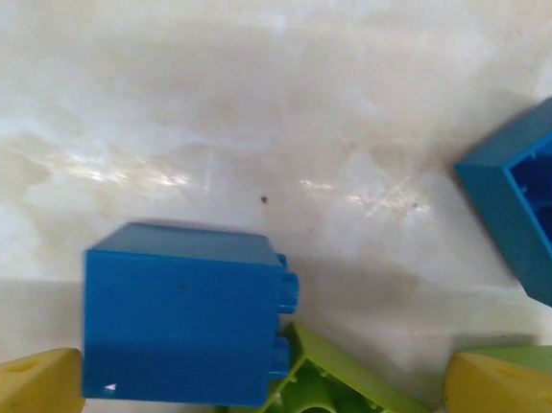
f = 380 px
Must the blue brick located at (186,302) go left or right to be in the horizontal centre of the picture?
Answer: right
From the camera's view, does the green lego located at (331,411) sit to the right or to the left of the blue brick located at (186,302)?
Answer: right
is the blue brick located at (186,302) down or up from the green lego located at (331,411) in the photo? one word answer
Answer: up
